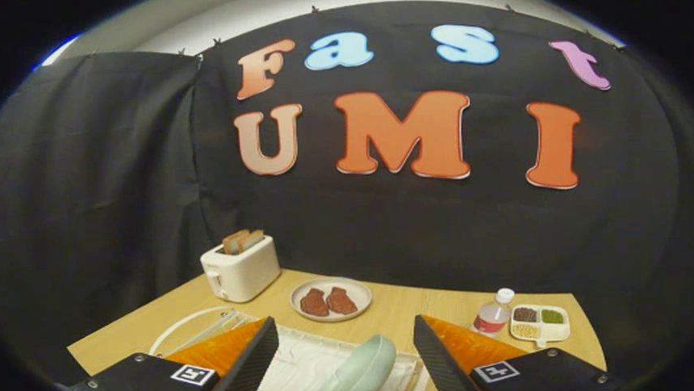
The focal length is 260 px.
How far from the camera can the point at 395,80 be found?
586mm

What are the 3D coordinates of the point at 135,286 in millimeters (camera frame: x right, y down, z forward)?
(-849, 378, 744)

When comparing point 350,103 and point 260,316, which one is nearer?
point 260,316

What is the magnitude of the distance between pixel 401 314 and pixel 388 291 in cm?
10.5

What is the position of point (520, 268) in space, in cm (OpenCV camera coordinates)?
(44.0, 19.1, 53.7)

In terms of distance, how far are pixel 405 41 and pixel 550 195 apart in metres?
0.546

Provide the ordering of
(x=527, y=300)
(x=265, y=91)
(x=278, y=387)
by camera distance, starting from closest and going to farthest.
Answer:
(x=278, y=387)
(x=527, y=300)
(x=265, y=91)

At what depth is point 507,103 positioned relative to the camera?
497mm

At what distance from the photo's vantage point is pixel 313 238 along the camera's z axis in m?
0.755

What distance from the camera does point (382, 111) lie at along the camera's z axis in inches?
24.08

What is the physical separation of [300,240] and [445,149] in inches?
19.77

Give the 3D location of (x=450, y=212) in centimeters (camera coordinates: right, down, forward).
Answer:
(24.6, 3.9, 59.3)

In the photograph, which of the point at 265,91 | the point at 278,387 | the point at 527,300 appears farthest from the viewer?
the point at 265,91

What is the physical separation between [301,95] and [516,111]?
554mm

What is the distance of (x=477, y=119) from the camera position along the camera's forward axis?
0.534 metres

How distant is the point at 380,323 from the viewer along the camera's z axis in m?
0.502

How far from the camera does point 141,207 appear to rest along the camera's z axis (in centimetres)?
77.9

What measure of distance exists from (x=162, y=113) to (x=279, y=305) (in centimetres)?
90.7

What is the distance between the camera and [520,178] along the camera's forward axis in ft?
1.692

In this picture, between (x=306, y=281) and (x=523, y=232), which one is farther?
(x=306, y=281)

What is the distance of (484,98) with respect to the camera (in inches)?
20.30

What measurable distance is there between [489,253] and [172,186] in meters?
1.100

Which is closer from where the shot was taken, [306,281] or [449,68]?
[449,68]
